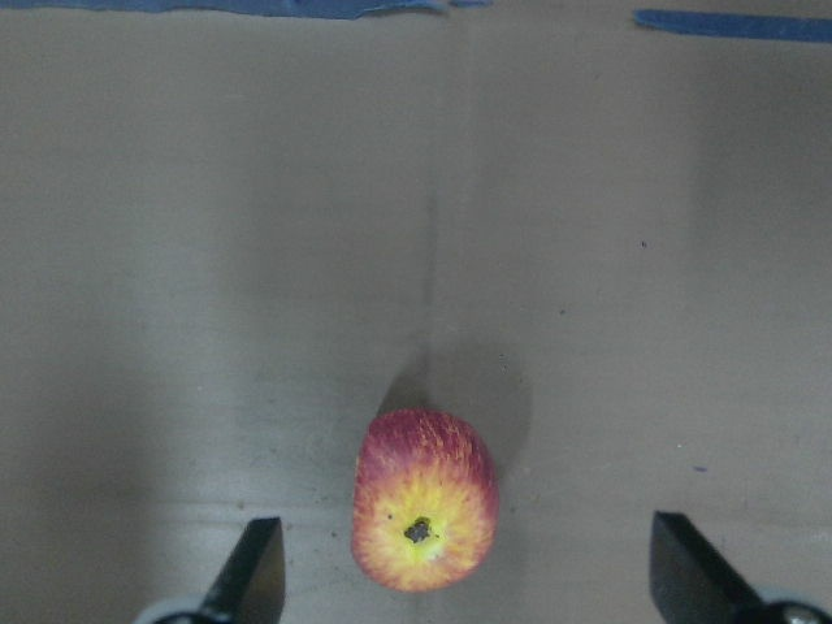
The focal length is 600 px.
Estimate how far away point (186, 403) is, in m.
0.285
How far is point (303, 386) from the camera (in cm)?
28.4
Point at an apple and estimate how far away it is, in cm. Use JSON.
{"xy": [425, 501], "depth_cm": 22.8}
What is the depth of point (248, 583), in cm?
11.7
